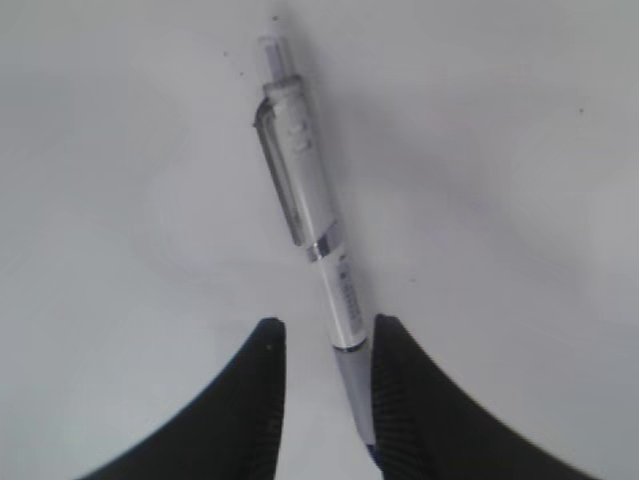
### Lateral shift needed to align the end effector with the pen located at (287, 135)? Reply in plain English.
Probably 1.1 cm to the left.

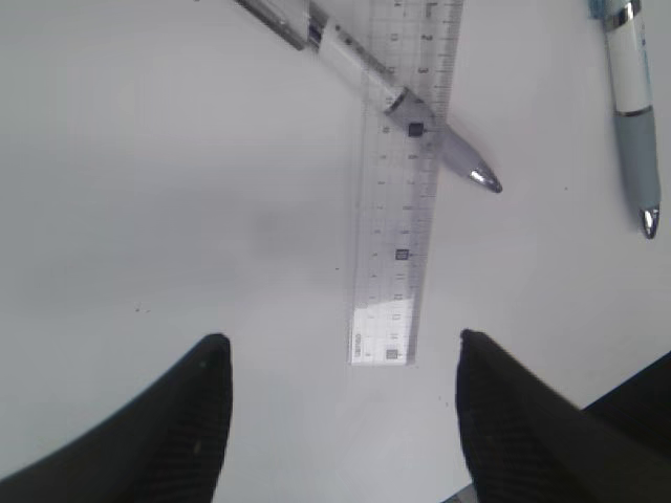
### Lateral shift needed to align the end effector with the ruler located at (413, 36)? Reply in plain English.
Probably 2.4 cm to the right.

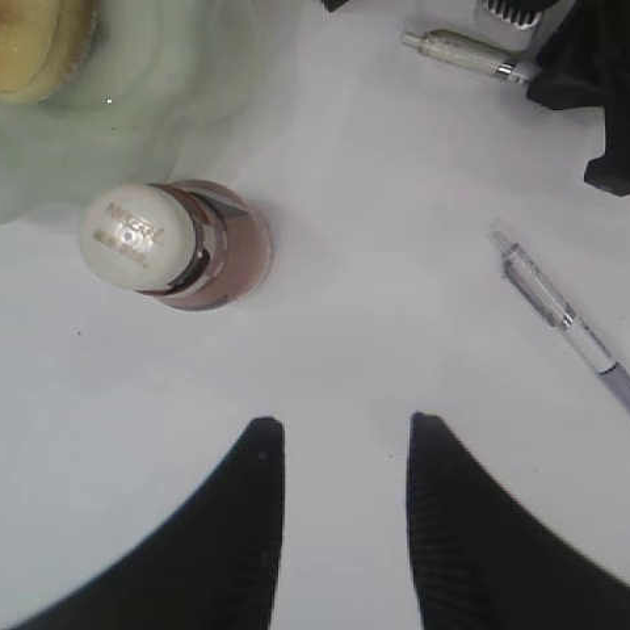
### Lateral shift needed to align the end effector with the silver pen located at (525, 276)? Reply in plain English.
Probably 10.0 cm to the right.

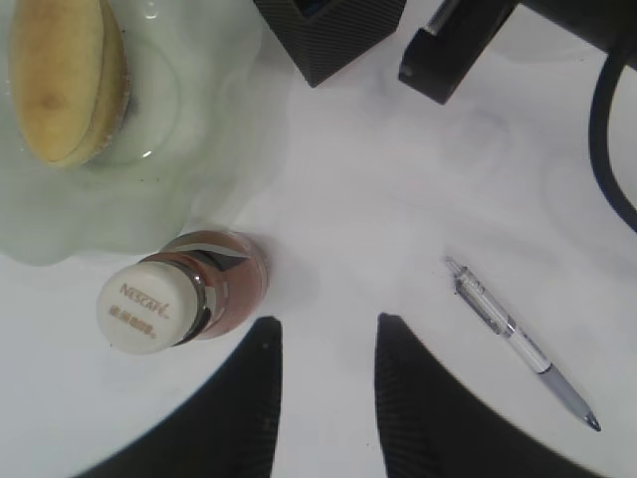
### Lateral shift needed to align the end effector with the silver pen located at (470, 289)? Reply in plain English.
Probably 9.7 cm to the right.

